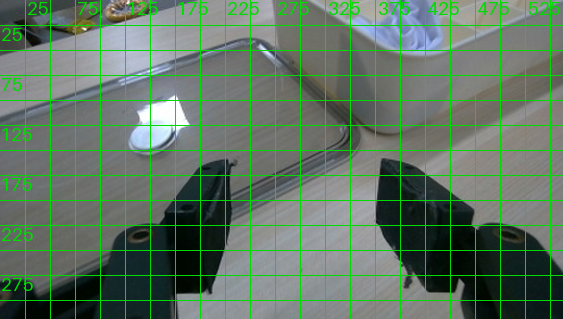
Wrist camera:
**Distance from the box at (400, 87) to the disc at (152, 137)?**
19.6 centimeters.

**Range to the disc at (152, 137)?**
23.9 centimeters.

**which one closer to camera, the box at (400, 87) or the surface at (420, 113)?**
The box at (400, 87).

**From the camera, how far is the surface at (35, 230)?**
18.7 centimeters.

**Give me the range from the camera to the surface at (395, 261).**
17.0 centimeters.

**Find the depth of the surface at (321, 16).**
22.1 centimeters.

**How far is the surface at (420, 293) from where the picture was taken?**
15.8 centimeters.

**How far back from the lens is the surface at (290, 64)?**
30.1 centimeters.

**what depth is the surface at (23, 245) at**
18.0 centimeters.

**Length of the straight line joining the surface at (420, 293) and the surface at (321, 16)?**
20.0 centimeters.

